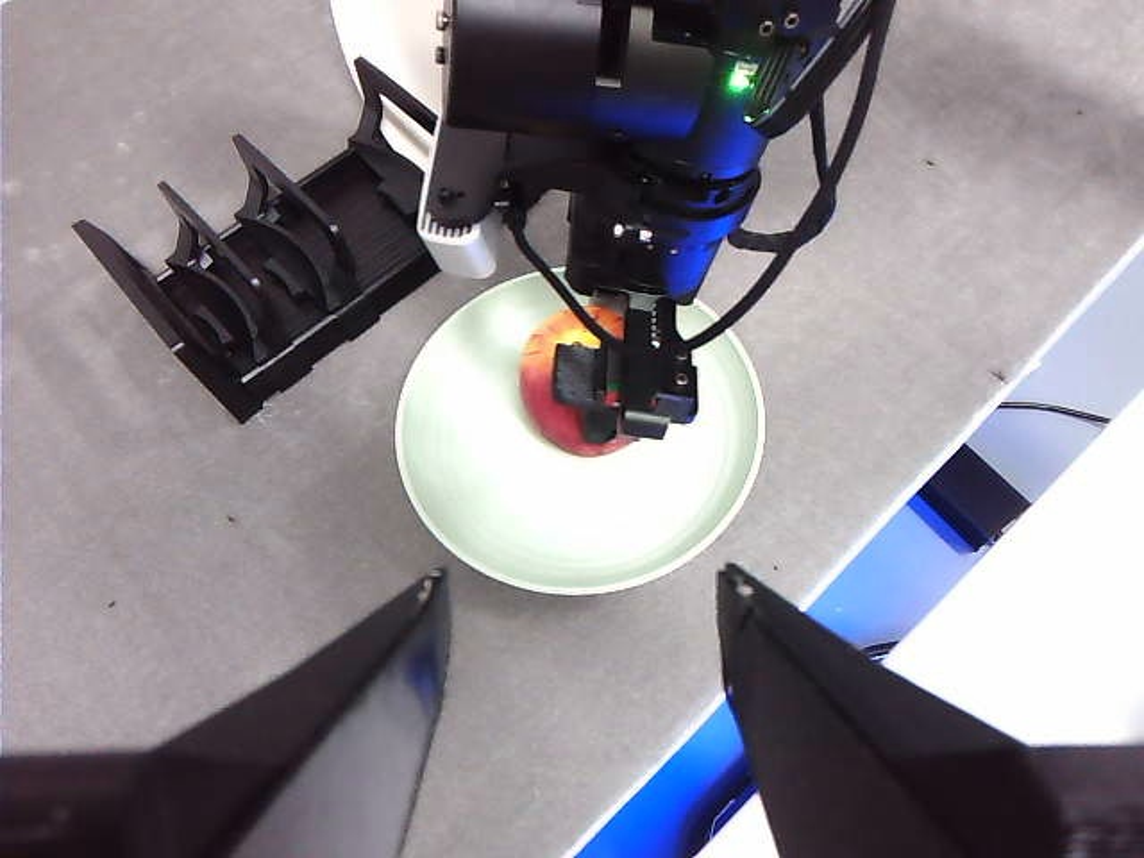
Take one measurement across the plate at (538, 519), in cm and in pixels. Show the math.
Physical size ≈ 19.8 cm
Edges: (400, 392), (744, 498)
Apparent size = sqrt((744 - 400)^2 + (498 - 392)^2) = 360 px
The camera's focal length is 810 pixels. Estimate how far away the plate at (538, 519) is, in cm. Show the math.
Distance = focal length * physical size / apparent size = 810 * 19.8 / 360 = 44.5 cm
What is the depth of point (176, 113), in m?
0.605
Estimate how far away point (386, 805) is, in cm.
10.1
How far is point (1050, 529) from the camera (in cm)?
42.4
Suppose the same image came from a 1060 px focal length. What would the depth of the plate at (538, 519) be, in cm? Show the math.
Distance = focal length * physical size / apparent size = 1060 * 19.8 / 360 = 58.3 cm
